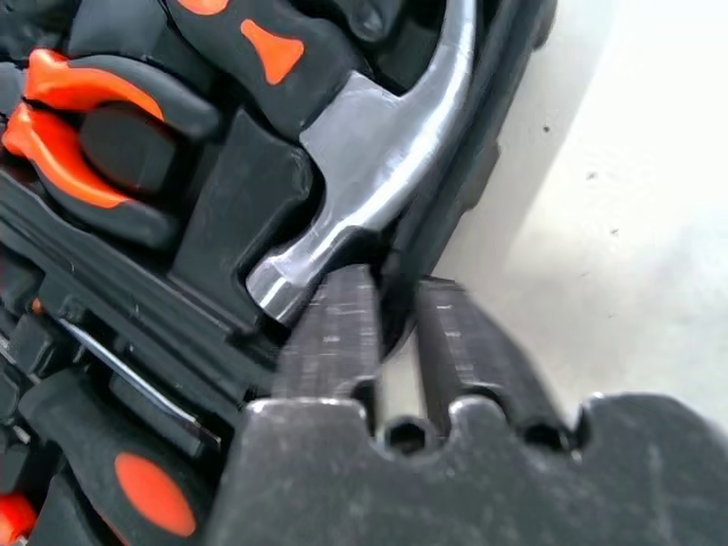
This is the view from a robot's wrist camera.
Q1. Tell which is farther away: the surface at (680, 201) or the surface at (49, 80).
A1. the surface at (49, 80)

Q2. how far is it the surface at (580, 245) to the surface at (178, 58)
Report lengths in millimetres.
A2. approx. 121 millimeters

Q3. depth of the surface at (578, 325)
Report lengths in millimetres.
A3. approx. 117 millimeters

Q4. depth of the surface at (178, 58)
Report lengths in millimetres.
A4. approx. 127 millimeters

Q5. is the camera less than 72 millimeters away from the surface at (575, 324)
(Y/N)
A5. N

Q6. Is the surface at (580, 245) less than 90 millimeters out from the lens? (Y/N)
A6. N

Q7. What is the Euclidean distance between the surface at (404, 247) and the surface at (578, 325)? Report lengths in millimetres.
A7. approx. 51 millimeters

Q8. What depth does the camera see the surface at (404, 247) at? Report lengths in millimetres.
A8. approx. 108 millimeters

